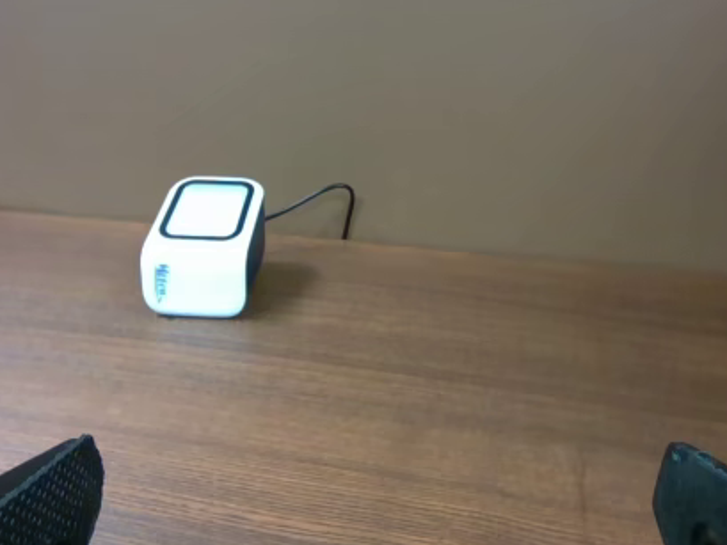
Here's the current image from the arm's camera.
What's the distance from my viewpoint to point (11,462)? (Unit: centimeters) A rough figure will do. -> 35 centimeters
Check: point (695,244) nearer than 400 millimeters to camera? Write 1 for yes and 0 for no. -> 0
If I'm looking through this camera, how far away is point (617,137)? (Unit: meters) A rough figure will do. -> 0.55 meters
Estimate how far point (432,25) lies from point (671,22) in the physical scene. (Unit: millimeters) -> 213 millimeters
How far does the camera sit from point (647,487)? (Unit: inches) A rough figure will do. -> 13 inches
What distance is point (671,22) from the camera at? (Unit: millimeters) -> 499 millimeters
